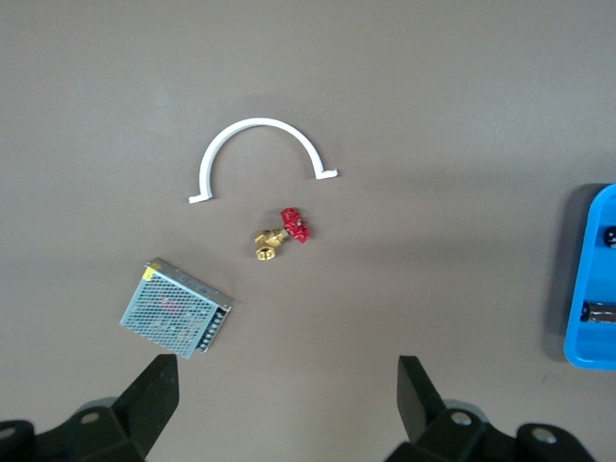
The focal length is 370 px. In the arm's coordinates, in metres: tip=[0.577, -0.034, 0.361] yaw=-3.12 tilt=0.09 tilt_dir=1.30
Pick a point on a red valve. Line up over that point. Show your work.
Red valve: pixel (295, 226)
Spot straight below the gripper: (311, 233)
Offset right in the image: about -0.018 m
Offset up in the image: about 0.016 m
Image right, in the arm's axes = (cos(yaw), sin(yaw)) = (cos(-3.12), sin(-3.12)) = (-1.000, -0.022)
Image up, in the arm's axes = (-sin(yaw), cos(yaw)) = (0.022, -1.000)
Move = offset right * image right + offset up * image up = -0.018 * (-1.000, -0.022) + 0.016 * (0.022, -1.000) = (0.018, -0.016) m
Goal = tip + move = (0.577, -0.034) + (0.018, -0.016) = (0.595, -0.050) m
Distance to move = sqrt(0.018^2 + (-0.016)^2) = 0.024 m
Lined up before the move (within 0.02 m)? 0.024 >= 0.02, so no
